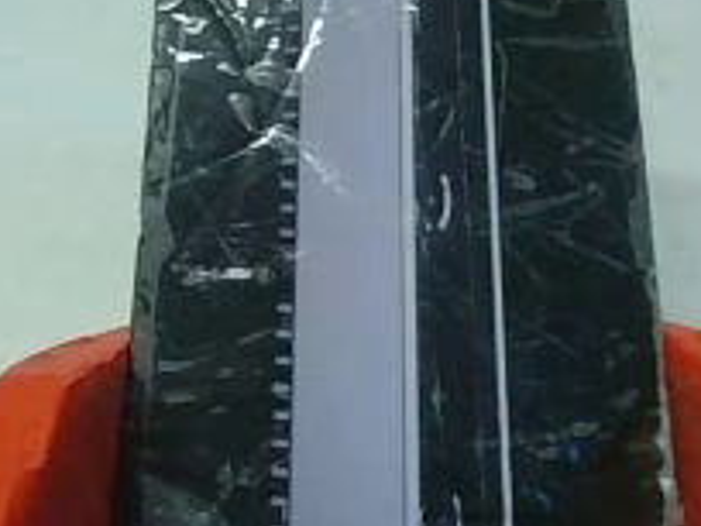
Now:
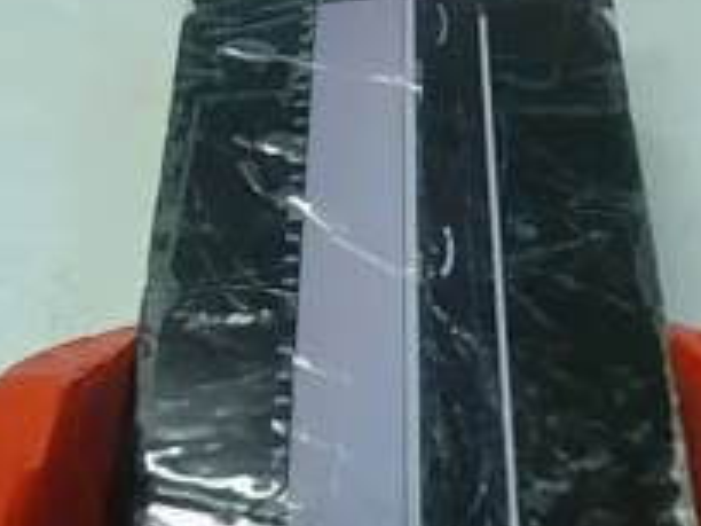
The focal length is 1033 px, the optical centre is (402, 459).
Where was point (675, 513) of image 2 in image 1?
moved
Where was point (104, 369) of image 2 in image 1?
on the gripper
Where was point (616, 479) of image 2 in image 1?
moved
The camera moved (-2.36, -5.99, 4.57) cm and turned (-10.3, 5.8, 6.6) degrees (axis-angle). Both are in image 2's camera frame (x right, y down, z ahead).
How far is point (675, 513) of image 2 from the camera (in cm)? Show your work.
Same point in image 1: it moved, so can't triangulate
Depth ≈ 10.5 cm
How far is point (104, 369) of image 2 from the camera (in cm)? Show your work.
Same point in image 1: it moves with the camera, so can't triangulate
Depth ≈ 11.0 cm
